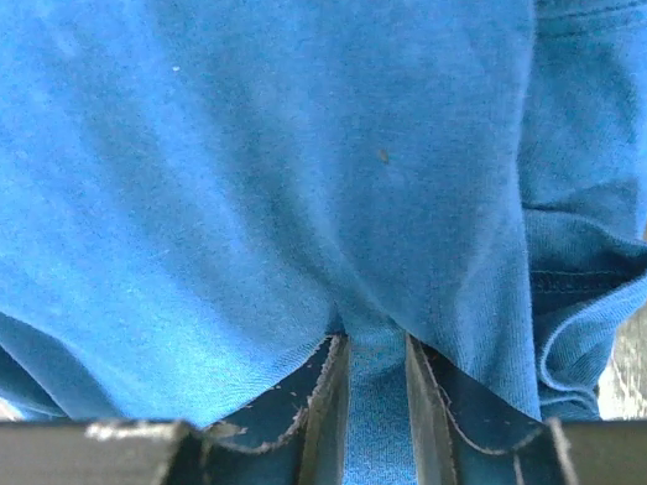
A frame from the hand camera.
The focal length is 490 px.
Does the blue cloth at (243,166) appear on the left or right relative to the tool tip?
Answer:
left
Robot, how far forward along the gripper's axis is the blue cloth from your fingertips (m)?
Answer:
0.014 m from the fingertips.
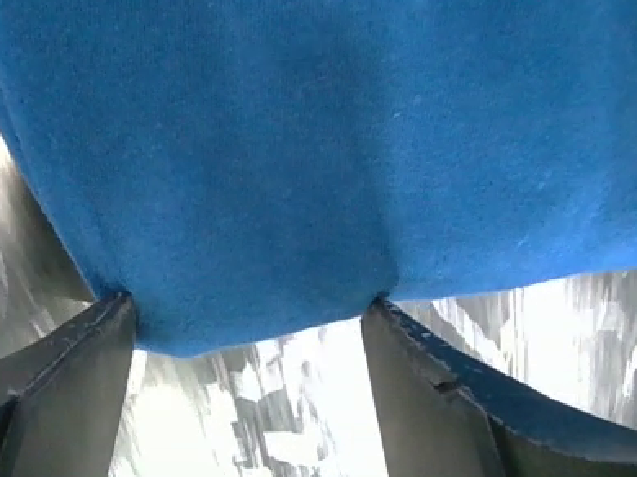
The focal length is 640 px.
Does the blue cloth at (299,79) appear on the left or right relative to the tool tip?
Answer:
right
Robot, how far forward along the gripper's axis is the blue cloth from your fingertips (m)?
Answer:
0.021 m from the fingertips.
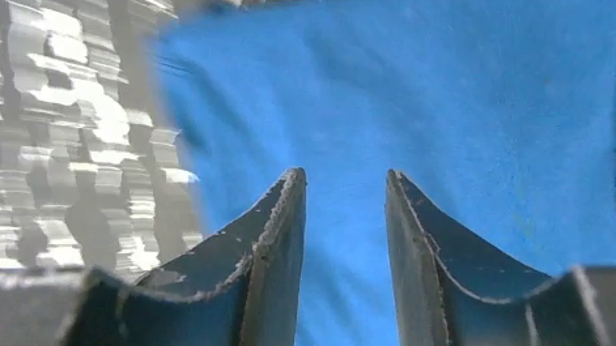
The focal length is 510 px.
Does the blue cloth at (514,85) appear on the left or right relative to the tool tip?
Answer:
right
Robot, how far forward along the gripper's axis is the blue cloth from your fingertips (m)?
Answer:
0.060 m from the fingertips.
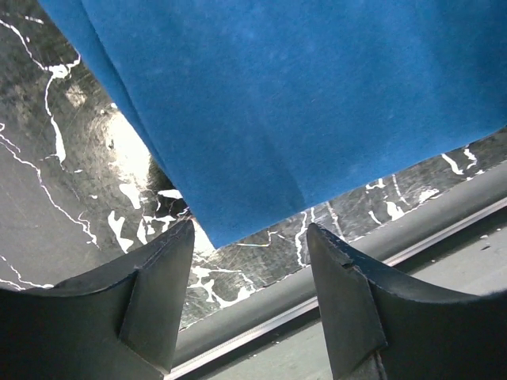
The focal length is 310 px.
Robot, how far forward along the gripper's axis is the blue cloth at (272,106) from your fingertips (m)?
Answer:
0.039 m from the fingertips.
